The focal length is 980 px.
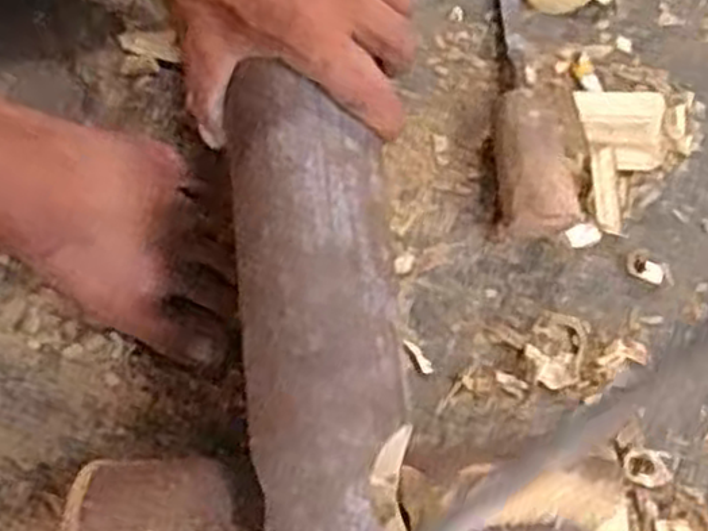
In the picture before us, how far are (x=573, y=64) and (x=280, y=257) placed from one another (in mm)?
241

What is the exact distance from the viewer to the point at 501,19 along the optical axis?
1.965 feet

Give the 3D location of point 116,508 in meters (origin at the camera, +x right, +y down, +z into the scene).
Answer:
(-0.117, 0.122, 0.496)

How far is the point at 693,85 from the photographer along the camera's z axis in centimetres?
58.6

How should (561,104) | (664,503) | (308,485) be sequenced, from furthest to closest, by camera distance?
(561,104) → (664,503) → (308,485)

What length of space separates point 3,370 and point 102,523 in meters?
0.127

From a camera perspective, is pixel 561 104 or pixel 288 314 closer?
pixel 288 314

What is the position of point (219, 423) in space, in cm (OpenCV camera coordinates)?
(-7.3, 8.8, 54.7)

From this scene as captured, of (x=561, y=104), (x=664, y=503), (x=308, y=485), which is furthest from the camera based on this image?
(x=561, y=104)

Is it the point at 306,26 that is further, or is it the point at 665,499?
the point at 665,499

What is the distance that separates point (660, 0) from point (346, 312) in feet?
0.998

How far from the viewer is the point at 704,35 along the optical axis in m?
0.596

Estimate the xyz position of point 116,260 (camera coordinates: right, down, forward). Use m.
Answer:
(-0.124, -0.002, 0.540)

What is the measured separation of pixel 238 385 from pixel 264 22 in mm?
197

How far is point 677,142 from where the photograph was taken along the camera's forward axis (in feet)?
1.897

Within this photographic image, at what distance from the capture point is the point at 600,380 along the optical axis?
54.3 cm

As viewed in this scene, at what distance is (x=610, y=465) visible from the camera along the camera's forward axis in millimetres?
488

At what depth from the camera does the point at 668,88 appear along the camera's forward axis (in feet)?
1.922

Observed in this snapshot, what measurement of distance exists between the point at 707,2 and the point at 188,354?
0.377 metres

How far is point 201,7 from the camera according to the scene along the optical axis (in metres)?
0.471

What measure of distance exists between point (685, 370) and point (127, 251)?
31.7 centimetres

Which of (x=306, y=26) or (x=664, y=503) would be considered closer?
(x=306, y=26)

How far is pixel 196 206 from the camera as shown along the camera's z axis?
1.880 ft
